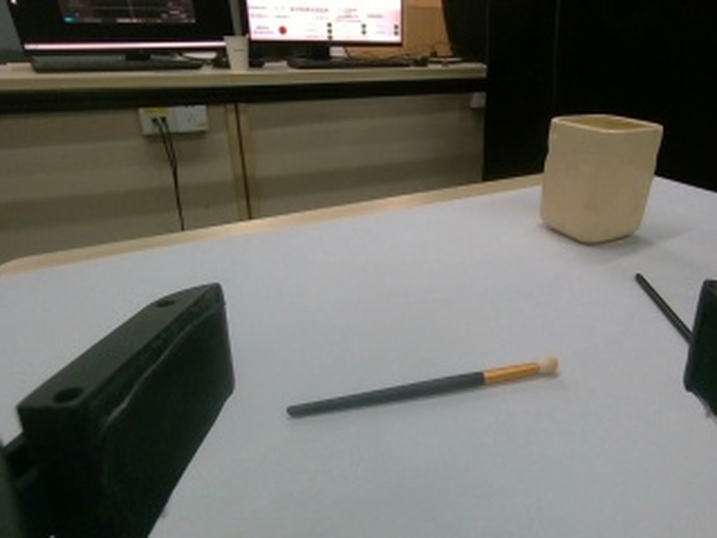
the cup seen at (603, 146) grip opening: 98 millimetres.
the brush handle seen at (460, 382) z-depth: 275 millimetres.
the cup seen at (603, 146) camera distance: 427 millimetres.
